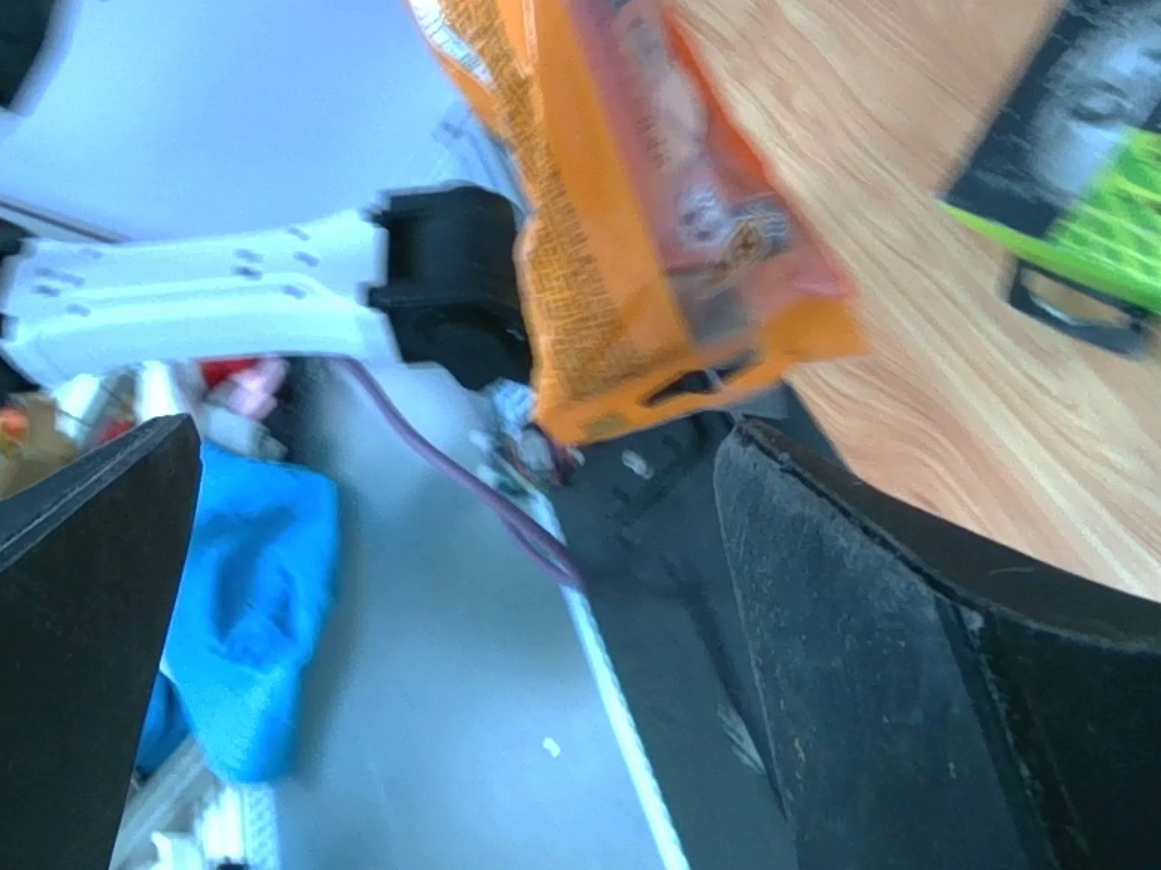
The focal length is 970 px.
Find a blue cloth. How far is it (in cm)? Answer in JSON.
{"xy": [264, 543], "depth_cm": 75.7}
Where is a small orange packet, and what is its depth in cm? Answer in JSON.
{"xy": [649, 215], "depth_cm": 18.6}
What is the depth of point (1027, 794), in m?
0.07
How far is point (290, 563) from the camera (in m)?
0.73
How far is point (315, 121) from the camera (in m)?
0.76
